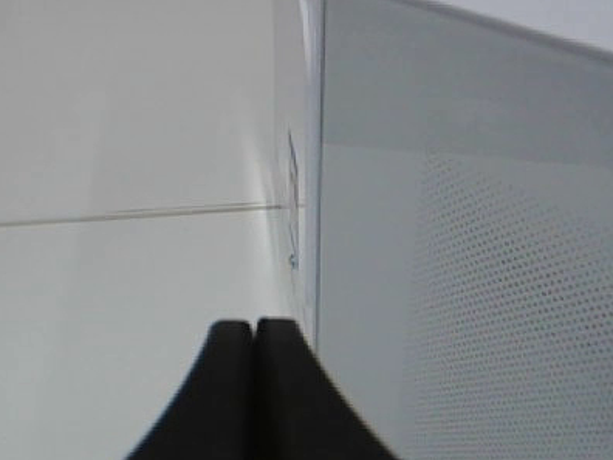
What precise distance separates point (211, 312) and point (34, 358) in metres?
0.109

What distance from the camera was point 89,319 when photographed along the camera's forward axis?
47.7cm

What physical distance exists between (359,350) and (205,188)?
34.6 centimetres

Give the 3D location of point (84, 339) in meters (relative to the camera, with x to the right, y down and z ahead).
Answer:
(-0.135, 0.067, 0.463)

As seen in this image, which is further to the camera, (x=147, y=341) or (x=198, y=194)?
(x=198, y=194)

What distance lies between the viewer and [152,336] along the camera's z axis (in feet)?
1.522

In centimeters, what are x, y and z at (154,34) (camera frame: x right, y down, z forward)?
(-17.2, -22.0, 84.1)

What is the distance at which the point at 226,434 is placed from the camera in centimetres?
8.6

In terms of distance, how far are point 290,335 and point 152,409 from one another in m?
0.330

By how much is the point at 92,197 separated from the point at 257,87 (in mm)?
219

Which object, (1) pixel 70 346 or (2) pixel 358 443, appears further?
(1) pixel 70 346

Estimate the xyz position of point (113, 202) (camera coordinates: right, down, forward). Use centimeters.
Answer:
(-14.9, -2.1, 58.2)

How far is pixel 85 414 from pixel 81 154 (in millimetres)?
289

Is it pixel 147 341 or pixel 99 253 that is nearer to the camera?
pixel 147 341

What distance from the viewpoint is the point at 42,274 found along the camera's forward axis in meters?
0.514

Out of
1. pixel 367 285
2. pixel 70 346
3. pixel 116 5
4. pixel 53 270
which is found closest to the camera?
pixel 367 285

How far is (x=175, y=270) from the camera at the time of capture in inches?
20.23

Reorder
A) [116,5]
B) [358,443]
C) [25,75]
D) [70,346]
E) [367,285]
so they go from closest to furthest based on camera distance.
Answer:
1. [358,443]
2. [367,285]
3. [70,346]
4. [25,75]
5. [116,5]

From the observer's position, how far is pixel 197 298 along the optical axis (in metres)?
0.492

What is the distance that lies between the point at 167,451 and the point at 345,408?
22mm

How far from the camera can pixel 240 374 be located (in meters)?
0.100

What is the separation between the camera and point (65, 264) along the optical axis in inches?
20.59

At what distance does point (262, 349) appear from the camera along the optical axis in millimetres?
107
